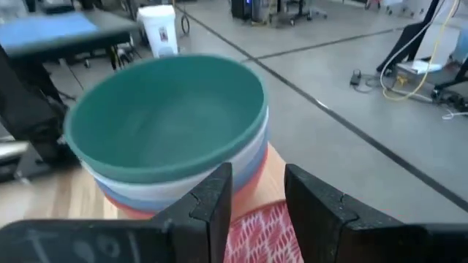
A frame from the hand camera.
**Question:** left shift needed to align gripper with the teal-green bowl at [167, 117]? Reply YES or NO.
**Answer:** YES

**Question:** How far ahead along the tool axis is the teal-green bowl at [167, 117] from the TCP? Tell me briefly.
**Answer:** The teal-green bowl at [167, 117]: 5.6 inches.

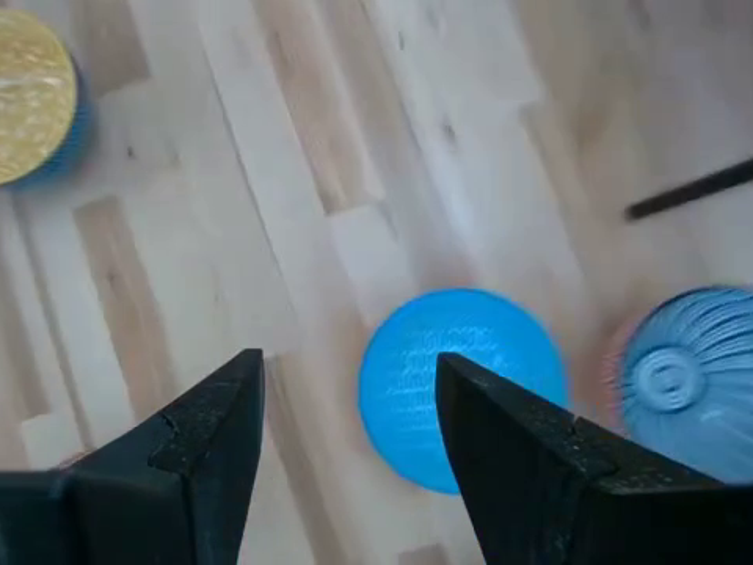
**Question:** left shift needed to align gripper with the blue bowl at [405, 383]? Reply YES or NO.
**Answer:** NO

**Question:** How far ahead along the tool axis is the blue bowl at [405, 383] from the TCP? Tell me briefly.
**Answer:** The blue bowl at [405, 383]: 6.2 inches.

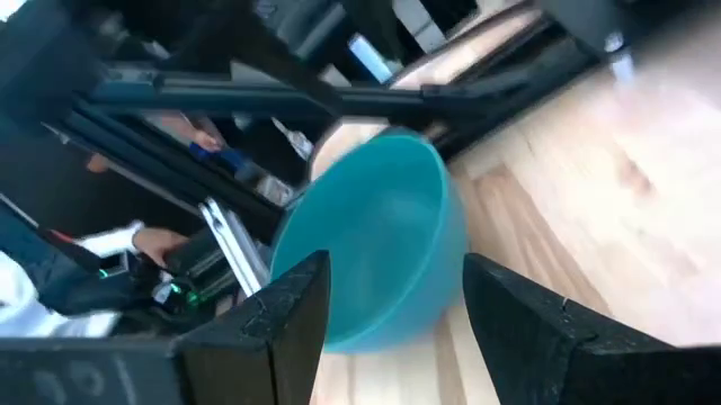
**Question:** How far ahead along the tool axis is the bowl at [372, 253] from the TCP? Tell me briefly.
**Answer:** The bowl at [372, 253]: 6.2 inches.

